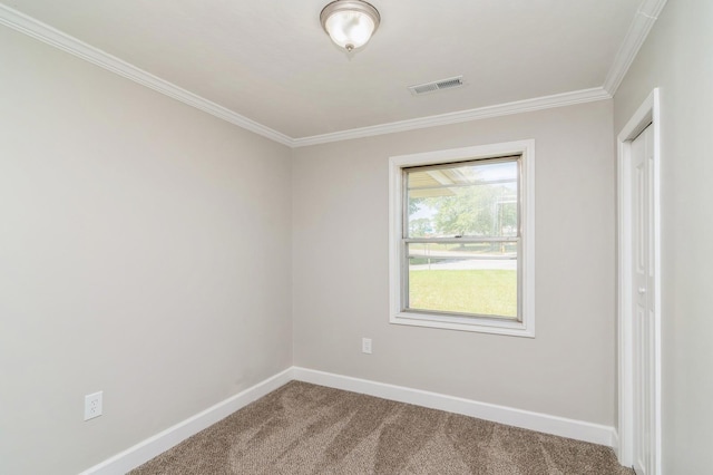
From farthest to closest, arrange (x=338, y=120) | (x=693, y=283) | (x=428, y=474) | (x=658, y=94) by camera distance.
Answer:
1. (x=338, y=120)
2. (x=428, y=474)
3. (x=658, y=94)
4. (x=693, y=283)

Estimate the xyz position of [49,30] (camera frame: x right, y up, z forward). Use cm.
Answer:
(-154, 103, 179)

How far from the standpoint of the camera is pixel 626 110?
2.12 m

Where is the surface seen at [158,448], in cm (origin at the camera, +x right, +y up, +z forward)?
(-129, -138, 234)

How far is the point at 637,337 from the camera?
2.11 metres

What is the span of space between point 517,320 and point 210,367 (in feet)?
8.02

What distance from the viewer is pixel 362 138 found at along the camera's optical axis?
11.1ft

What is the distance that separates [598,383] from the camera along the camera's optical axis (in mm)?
2506

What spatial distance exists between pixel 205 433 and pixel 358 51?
277cm

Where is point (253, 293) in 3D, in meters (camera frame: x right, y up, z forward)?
(-0.92, -0.50, 3.20)

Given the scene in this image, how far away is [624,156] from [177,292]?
3.06 m

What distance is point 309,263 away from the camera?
11.9ft

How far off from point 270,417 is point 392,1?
2897mm

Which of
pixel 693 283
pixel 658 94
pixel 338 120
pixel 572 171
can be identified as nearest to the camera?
pixel 693 283

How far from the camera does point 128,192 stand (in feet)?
7.28

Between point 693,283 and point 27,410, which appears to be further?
point 27,410

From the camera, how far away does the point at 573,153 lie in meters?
2.58

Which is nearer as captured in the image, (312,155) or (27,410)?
(27,410)

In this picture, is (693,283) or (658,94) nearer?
(693,283)

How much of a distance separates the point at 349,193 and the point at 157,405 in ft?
7.35

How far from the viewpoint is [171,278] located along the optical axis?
2479 mm

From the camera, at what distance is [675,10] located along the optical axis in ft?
4.68

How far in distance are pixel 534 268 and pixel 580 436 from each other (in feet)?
3.95
